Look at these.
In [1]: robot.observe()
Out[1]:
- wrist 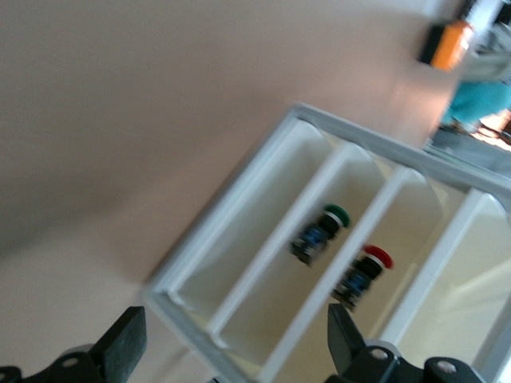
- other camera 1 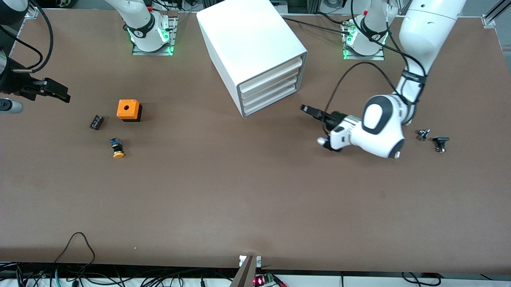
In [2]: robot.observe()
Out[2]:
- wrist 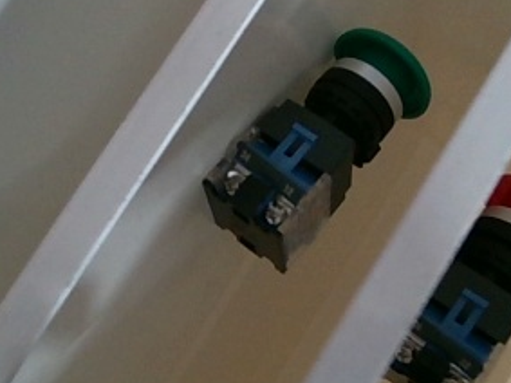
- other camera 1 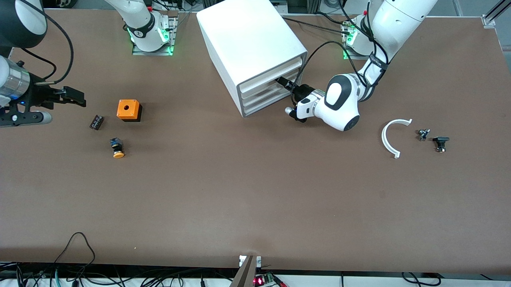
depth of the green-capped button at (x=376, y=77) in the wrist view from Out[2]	22 centimetres
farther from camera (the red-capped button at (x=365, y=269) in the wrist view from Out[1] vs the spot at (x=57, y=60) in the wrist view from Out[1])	the red-capped button at (x=365, y=269) in the wrist view from Out[1]
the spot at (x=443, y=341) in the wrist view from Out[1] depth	36 centimetres
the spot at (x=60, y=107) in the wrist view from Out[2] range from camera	22 centimetres
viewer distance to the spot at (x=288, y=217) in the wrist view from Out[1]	32 centimetres
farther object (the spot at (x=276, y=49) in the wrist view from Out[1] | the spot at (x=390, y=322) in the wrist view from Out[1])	the spot at (x=276, y=49) in the wrist view from Out[1]
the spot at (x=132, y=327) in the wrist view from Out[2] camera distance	22 centimetres
